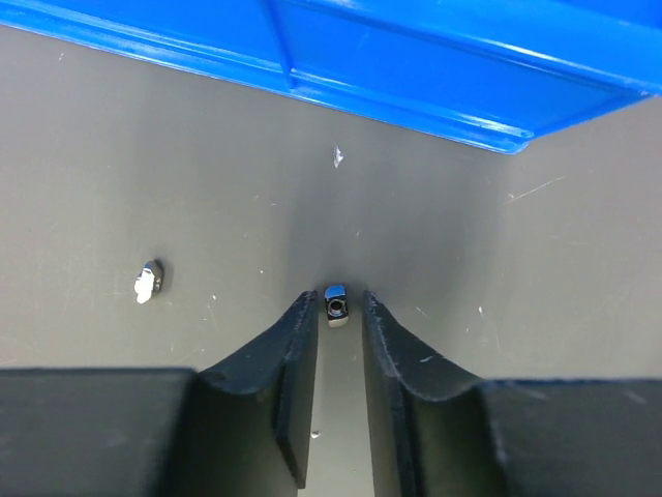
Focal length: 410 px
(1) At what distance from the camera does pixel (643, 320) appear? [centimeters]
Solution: 15.2
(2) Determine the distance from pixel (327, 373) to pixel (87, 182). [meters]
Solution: 0.115
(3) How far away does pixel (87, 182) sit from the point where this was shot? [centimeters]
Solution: 14.9
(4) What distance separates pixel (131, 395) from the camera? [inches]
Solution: 1.3
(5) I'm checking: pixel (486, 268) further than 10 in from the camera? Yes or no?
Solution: No.
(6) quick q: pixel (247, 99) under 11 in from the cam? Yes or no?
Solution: Yes.
